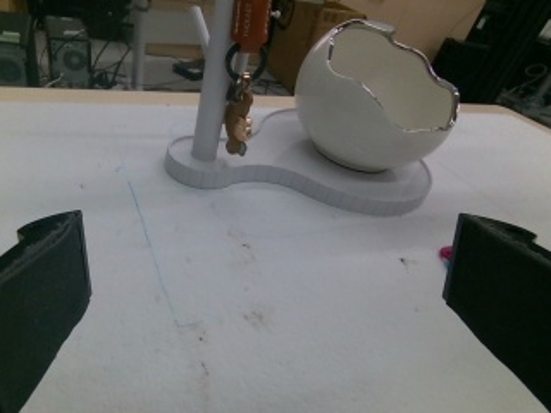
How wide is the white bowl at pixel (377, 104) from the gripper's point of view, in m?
Approx. 0.123 meters.

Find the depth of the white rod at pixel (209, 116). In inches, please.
Approx. 10.7 inches.

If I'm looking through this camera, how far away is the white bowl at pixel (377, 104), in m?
Approx. 0.267 meters.

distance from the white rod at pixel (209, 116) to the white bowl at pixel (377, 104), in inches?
Approx. 4.8 inches.

